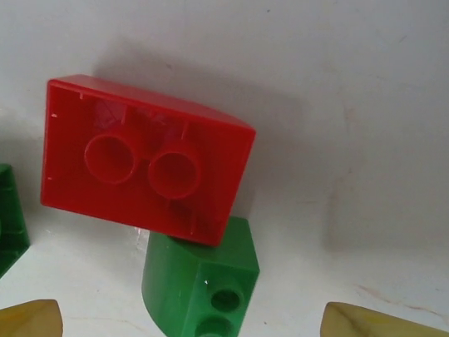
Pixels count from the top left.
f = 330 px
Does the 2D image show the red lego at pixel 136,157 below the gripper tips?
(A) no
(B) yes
A
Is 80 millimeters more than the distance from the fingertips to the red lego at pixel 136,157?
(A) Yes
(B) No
A
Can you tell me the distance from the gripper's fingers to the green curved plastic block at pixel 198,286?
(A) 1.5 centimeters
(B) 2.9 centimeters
A
